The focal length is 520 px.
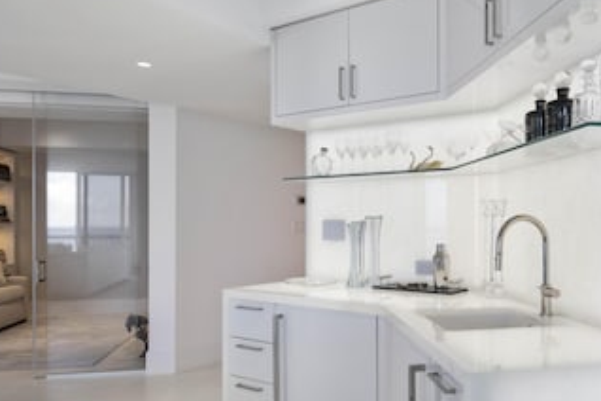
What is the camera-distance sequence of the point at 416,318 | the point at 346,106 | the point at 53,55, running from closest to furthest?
the point at 416,318 → the point at 346,106 → the point at 53,55

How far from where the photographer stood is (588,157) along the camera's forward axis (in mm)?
1749

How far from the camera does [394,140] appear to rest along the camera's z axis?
295 cm

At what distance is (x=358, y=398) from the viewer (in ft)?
7.20

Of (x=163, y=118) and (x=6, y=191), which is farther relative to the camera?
(x=6, y=191)

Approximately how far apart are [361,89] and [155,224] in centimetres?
290

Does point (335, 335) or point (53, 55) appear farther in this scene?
point (53, 55)

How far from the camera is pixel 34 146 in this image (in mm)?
5068

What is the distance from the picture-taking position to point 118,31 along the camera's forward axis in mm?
3130

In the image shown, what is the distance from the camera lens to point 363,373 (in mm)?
2182

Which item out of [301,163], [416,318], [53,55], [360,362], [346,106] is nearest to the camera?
[416,318]

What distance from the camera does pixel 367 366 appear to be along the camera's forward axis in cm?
217

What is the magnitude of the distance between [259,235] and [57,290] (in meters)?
1.85

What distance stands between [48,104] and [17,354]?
256cm

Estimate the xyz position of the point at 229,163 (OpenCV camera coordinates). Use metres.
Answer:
(-0.65, -0.35, 5.46)

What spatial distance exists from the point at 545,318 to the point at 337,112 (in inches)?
60.3

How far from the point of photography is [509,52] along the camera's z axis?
170 centimetres

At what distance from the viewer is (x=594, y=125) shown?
1295 mm

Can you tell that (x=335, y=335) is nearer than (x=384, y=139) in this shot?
Yes

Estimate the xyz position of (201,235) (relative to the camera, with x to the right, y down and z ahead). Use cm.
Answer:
(-88, 34, 518)

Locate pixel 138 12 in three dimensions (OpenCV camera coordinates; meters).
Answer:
(-0.76, -0.92, 2.85)

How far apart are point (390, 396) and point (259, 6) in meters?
2.26

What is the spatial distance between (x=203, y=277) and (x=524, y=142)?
3907mm
